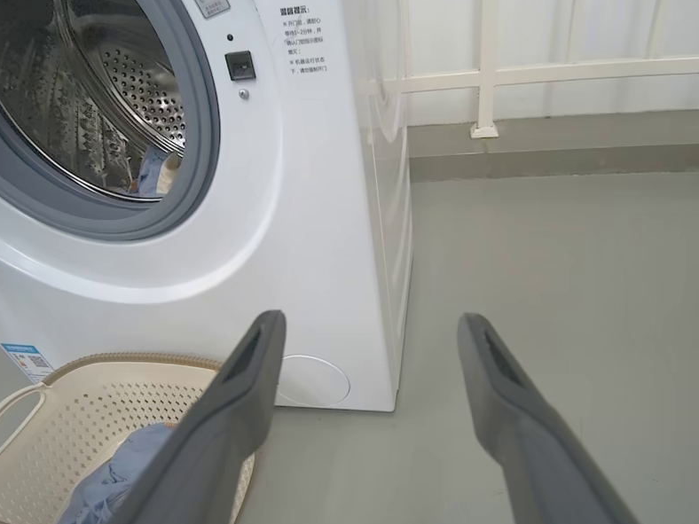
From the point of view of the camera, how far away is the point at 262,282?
0.445m

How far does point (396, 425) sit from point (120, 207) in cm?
41.0

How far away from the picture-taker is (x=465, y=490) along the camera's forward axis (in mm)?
466

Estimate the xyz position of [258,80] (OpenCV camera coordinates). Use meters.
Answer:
(-0.071, -0.142, 0.338)

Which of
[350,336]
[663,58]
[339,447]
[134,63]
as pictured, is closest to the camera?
[350,336]

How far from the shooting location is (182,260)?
0.468 meters

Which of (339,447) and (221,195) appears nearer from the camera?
(221,195)

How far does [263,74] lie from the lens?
1.100 ft

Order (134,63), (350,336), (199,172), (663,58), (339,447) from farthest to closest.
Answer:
(663,58) → (134,63) → (339,447) → (350,336) → (199,172)

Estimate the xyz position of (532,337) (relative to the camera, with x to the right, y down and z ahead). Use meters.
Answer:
(0.256, 0.105, 0.611)

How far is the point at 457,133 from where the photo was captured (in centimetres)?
106.3

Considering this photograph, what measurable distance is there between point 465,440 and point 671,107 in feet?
3.167

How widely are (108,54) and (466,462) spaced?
716 mm

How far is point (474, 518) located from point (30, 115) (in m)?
0.659

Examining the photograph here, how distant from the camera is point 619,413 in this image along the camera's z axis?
497mm

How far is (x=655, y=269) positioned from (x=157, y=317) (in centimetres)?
72.0

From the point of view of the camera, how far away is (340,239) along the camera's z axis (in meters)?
0.396

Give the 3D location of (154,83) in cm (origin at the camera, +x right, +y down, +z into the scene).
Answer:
(-27.7, -25.4, 61.8)

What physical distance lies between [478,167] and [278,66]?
753mm

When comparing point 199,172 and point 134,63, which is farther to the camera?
point 134,63

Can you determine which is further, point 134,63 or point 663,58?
point 663,58

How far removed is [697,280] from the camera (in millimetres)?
636

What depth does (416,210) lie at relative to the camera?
3.103ft
